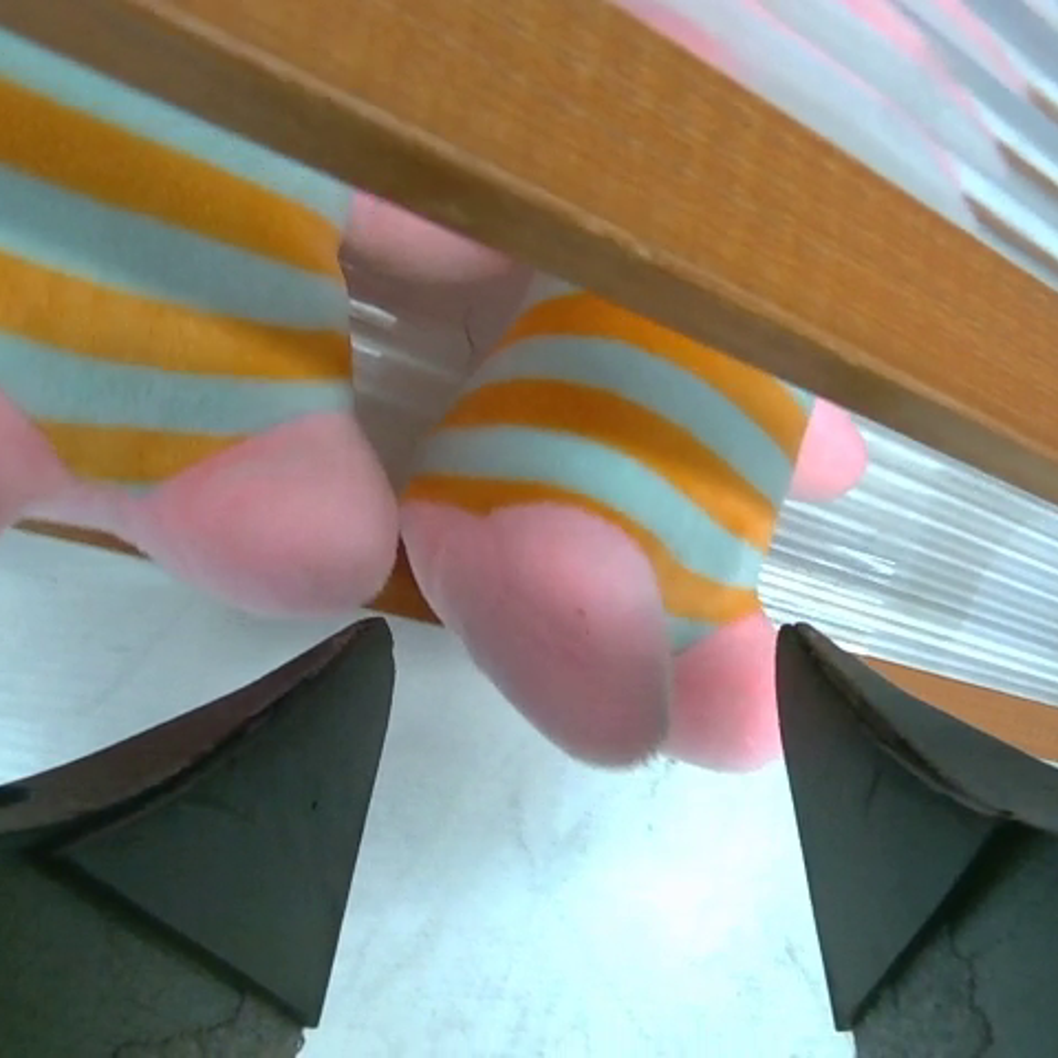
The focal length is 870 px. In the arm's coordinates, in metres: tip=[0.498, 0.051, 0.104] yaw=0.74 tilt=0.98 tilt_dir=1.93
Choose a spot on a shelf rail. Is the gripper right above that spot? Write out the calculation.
Shelf rail: at (843, 243)
Spot straight below the gripper: (587, 638)
Error right in the image ~ -0.013 m (measured in the arm's xy plane; from this camera angle, the point appears right of the landing spot)
Error up in the image ~ 0.043 m
Image right, in the arm's axes = (cos(yaw), sin(yaw)) = (cos(0.74), sin(0.74)) = (0.738, 0.674)
Image up, in the arm's axes = (-sin(yaw), cos(yaw)) = (-0.674, 0.738)
Move = error right * image right + error up * image up = -0.013 * (0.738, 0.674) + 0.043 * (-0.674, 0.738) = (-0.039, 0.023) m
Goal = tip + move = (0.498, 0.051) + (-0.039, 0.023) = (0.459, 0.074) m
Length of the move = sqrt((-0.039)**2 + 0.023**2) = 0.045 m
Lined up (within 0.02 m)? 0.045 >= 0.02, so no
